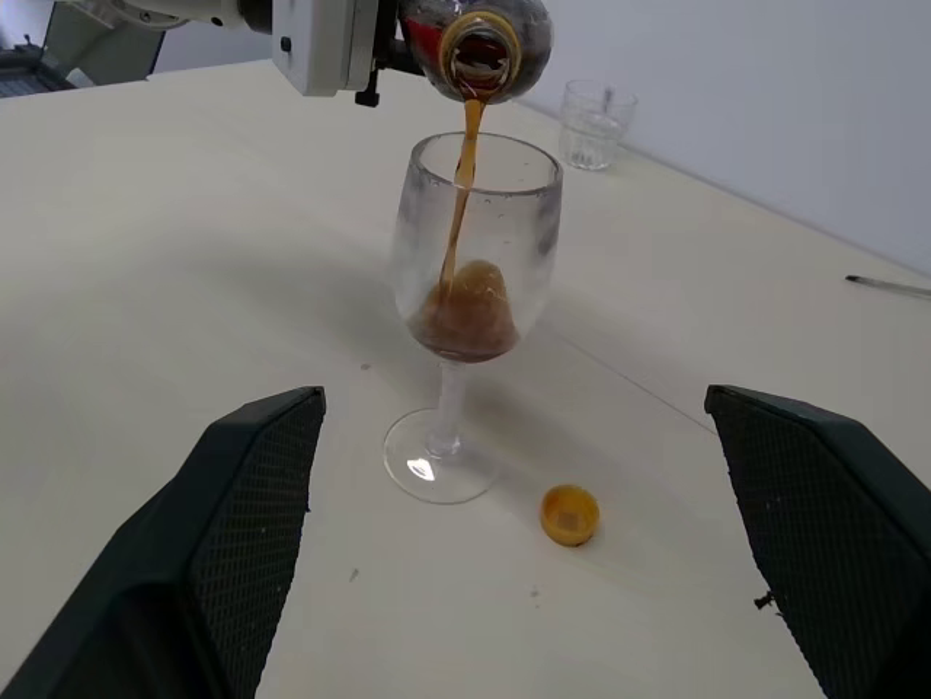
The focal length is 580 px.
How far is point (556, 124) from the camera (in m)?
0.719
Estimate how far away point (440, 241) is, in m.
0.209
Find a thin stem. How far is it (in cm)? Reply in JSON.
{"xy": [444, 436], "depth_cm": 31.9}
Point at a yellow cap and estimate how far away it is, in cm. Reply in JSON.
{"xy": [570, 516], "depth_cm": 30.1}
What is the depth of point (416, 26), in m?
0.222
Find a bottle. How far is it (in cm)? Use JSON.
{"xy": [480, 50], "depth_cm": 21.3}
